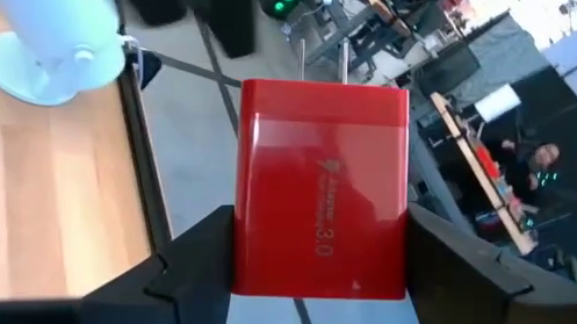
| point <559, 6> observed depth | 11.6 ft |
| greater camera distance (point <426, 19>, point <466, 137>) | point <426, 19> |
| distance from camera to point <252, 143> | 0.3 ft |
